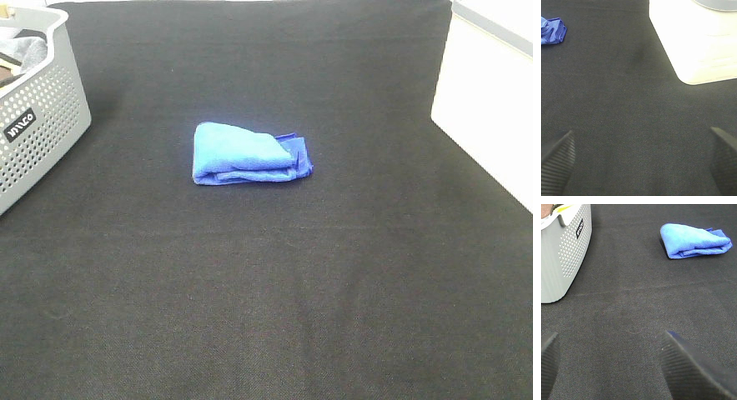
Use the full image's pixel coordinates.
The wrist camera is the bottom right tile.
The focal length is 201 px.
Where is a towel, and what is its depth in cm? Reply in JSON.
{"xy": [695, 240], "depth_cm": 50.9}
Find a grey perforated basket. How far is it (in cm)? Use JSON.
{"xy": [541, 265], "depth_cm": 36.0}
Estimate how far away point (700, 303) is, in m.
0.447
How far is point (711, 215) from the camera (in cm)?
68.1
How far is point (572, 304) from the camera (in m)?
0.446
